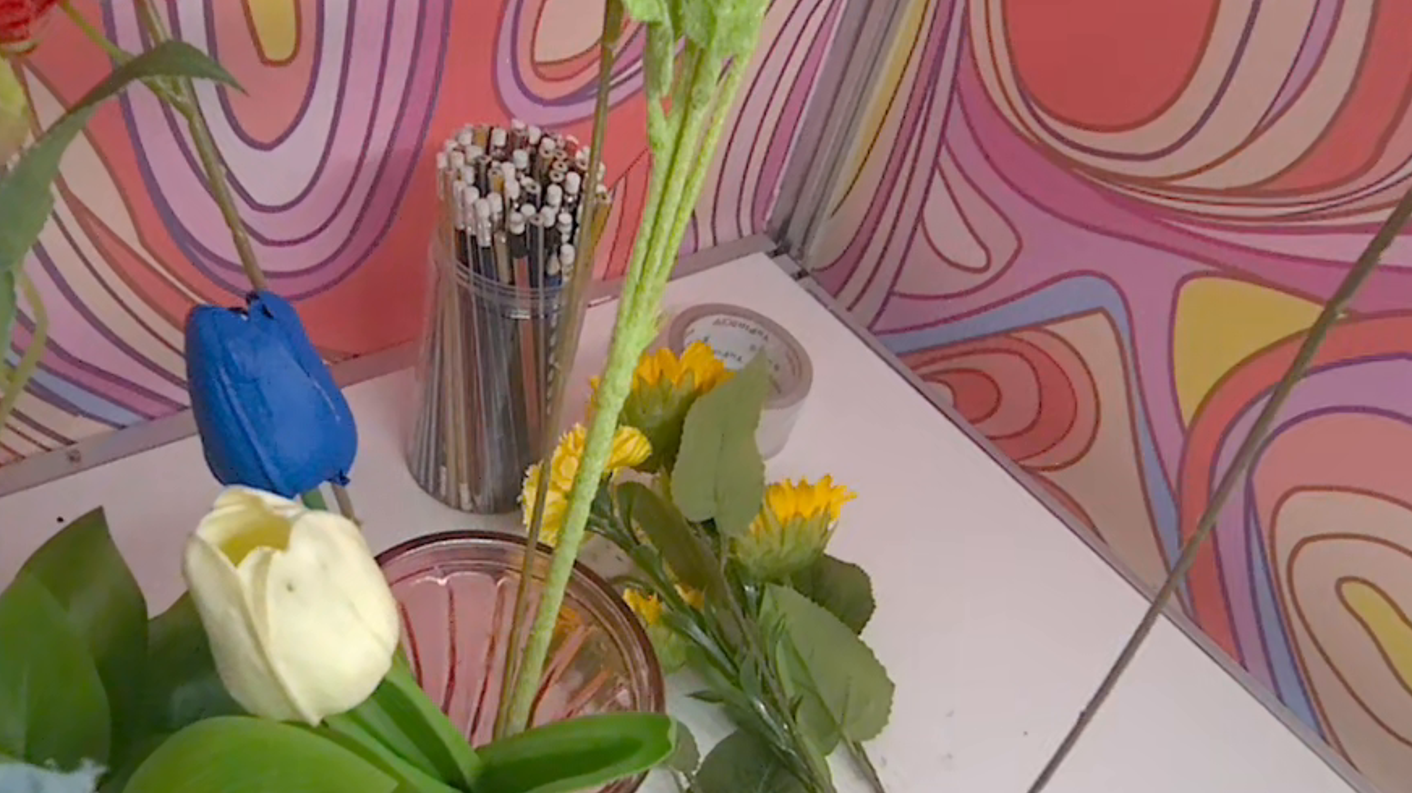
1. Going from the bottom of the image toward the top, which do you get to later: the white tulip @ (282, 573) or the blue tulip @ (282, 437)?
the blue tulip
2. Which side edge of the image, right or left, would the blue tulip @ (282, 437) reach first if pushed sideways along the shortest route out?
left
